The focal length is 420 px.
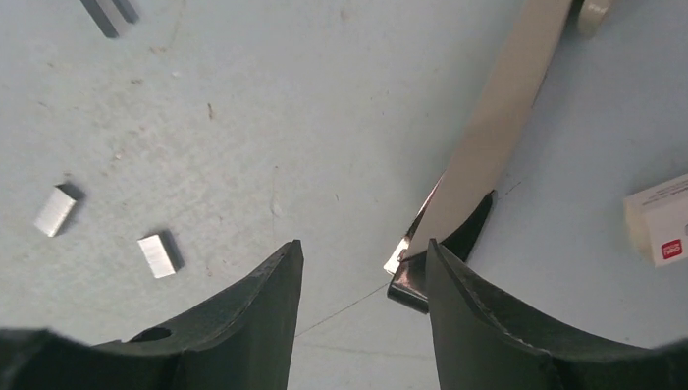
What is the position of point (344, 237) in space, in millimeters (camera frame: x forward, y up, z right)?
(213, -21, 1)

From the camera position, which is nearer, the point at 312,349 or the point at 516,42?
the point at 516,42

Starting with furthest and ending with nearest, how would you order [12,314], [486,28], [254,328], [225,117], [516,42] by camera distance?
[12,314] > [225,117] > [486,28] > [516,42] > [254,328]

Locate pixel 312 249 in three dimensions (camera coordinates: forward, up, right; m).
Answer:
(0.217, -0.028, -0.016)

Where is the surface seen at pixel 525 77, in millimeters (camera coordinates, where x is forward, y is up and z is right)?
(159, 45, 70)

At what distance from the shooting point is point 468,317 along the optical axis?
0.084 m

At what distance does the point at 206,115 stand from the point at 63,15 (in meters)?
0.079

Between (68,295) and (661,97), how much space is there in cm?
31.6

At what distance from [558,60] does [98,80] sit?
0.699 ft

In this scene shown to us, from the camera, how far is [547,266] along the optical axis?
204mm

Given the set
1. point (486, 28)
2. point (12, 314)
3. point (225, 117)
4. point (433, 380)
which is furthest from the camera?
point (12, 314)

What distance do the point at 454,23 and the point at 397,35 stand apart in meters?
0.025

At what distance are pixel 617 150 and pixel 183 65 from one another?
20.5 centimetres

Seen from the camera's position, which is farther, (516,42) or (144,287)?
(144,287)

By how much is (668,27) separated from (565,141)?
0.201 feet

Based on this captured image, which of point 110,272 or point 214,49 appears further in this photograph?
point 110,272

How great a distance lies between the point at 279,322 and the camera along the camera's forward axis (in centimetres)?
10.4

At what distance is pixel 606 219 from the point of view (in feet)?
0.638

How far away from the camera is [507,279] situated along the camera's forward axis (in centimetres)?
20.8

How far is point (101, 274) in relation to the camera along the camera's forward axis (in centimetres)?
23.5

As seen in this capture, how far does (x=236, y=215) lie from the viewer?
21.7cm

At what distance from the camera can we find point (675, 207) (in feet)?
0.560

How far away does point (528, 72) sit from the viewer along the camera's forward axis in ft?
0.521
